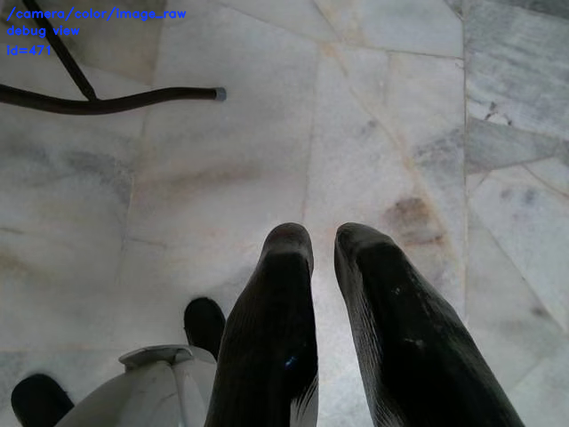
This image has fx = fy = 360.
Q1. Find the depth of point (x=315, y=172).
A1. 67.6 centimeters

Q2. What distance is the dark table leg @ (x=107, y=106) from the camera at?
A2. 54.6 centimeters

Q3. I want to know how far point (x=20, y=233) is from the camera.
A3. 61.4 centimeters

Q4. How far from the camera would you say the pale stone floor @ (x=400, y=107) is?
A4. 71.6 centimeters

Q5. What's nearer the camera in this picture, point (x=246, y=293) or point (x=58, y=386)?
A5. point (x=246, y=293)

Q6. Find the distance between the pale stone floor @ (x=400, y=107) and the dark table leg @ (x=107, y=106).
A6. 53.1 centimeters

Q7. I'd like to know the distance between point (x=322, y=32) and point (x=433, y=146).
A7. 32.1 centimeters

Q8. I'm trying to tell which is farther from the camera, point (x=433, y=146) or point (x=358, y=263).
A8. point (x=433, y=146)

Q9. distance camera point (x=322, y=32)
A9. 73.1 centimeters

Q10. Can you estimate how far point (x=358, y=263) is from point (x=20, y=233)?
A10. 71.4 centimeters

